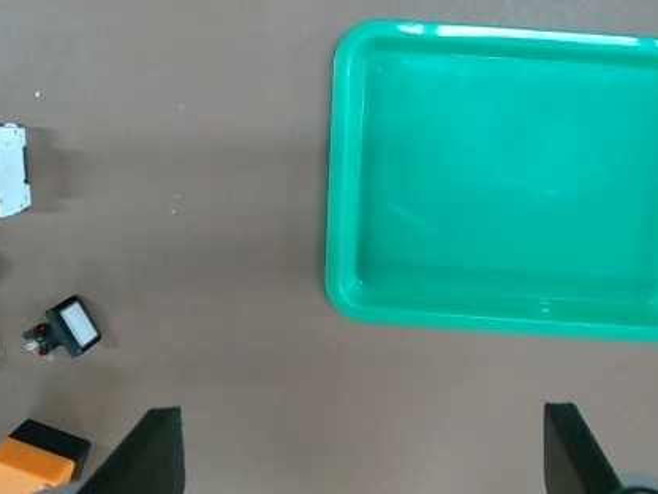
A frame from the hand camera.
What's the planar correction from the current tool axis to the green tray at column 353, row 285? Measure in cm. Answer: Left: 3.2 cm, down: 7.1 cm.
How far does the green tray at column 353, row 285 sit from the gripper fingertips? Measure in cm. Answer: Approx. 39.9 cm.
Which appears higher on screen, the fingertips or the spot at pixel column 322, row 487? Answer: The fingertips.
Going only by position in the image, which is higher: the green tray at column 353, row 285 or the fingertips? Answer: The green tray at column 353, row 285.
